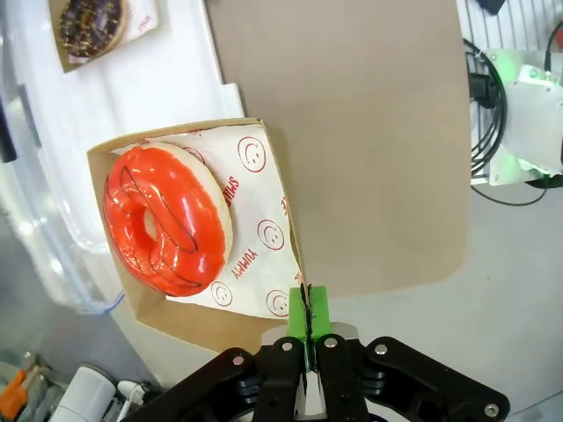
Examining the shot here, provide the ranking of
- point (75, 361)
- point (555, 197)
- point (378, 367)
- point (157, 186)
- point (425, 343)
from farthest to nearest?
point (75, 361) > point (425, 343) > point (555, 197) > point (157, 186) > point (378, 367)

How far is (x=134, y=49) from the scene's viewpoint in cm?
30.4

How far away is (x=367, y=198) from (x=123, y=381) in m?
2.864

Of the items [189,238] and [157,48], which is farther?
[157,48]

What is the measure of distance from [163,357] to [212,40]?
7.357 feet

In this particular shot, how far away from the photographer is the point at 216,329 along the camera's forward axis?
203 millimetres

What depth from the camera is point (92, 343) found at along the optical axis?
6.940ft

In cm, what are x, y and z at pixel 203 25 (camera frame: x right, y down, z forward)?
(-7.8, -19.3, 27.9)

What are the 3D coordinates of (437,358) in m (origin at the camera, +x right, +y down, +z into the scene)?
(0.972, 0.882, 1.661)

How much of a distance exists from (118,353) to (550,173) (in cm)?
269.5

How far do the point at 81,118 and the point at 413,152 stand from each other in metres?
0.418

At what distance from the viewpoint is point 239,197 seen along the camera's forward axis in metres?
0.167

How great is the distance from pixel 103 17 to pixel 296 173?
29.1 cm

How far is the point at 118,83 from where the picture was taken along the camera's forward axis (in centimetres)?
32.4

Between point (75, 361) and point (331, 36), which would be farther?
point (75, 361)

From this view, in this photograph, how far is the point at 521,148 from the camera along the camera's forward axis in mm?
389

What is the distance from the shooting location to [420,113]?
12.65 inches

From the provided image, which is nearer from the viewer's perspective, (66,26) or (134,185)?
(134,185)

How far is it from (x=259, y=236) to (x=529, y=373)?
2.885 m

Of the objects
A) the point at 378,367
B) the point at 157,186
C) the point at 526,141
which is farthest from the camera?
the point at 526,141

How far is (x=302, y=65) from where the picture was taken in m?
0.310

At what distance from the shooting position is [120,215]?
166mm

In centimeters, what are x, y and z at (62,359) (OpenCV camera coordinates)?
(-215.0, 142.1, 239.1)
